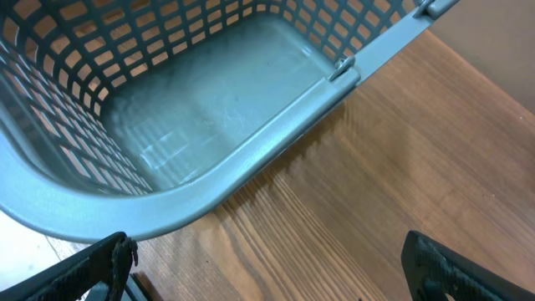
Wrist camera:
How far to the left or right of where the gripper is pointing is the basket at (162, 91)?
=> left 166 mm
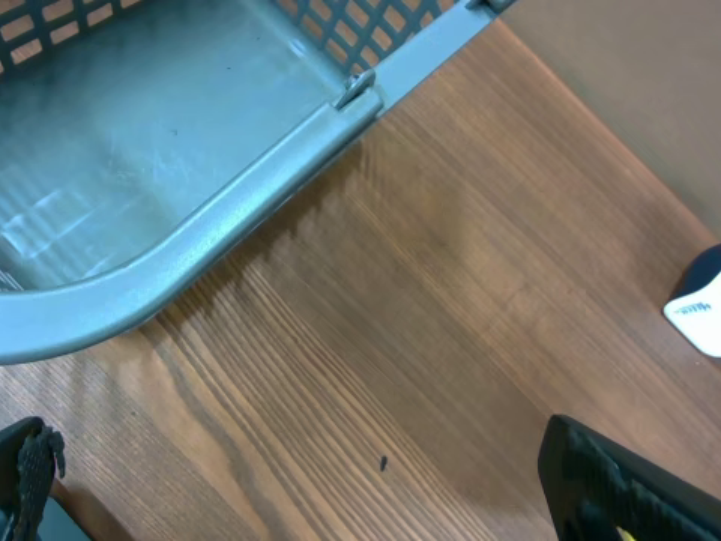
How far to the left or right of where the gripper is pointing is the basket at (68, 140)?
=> left 196 mm
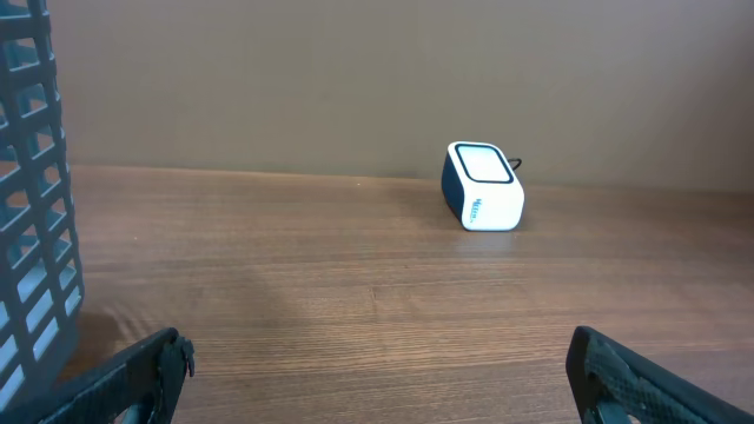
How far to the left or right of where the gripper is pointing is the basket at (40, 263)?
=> left 195 mm
